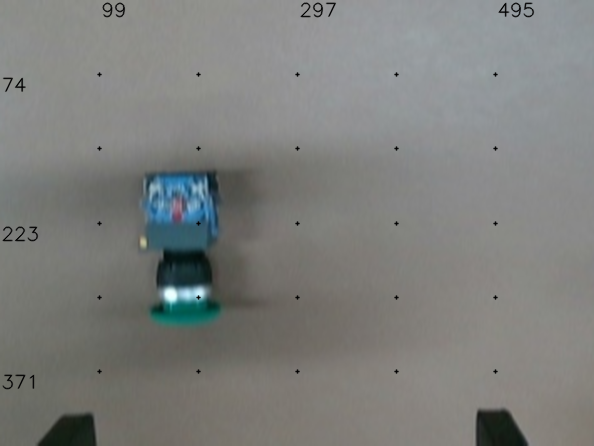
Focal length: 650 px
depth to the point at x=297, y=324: 36.3 centimetres
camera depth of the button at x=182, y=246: 33.4 centimetres
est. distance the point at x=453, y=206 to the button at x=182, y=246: 14.4 centimetres
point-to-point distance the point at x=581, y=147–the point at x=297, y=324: 18.1 centimetres
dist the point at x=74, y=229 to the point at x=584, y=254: 28.0 centimetres
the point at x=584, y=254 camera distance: 34.5 centimetres
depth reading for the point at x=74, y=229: 36.2 centimetres
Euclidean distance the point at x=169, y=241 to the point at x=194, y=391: 9.6 centimetres
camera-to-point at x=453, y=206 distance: 34.5 centimetres
